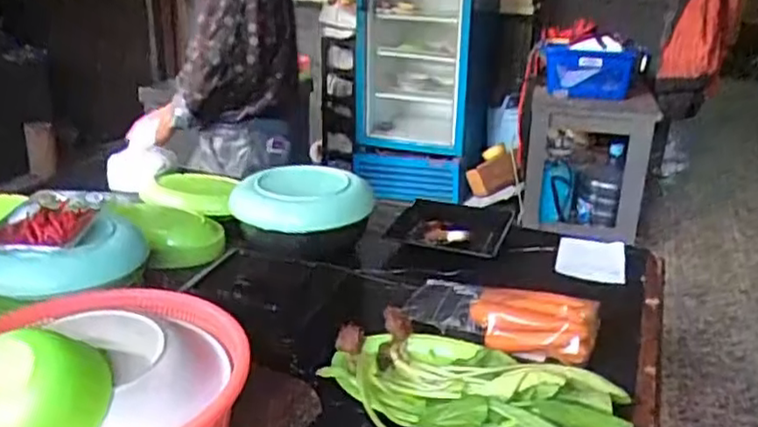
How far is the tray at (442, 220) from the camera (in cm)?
120.0
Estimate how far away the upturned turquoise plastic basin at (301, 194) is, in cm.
111.2
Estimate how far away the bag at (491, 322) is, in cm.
87.4
